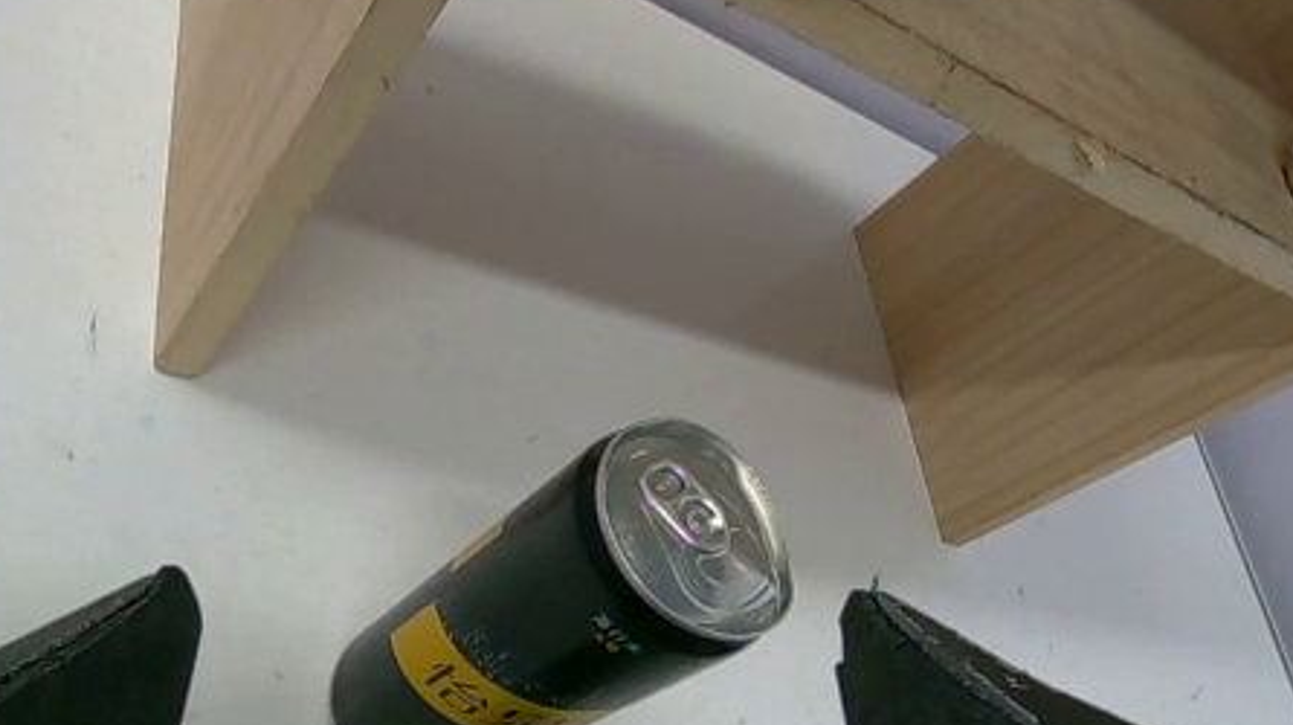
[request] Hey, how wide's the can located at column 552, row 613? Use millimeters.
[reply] 54 millimeters or so.
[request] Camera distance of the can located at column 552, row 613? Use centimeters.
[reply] Roughly 25.3 centimeters.
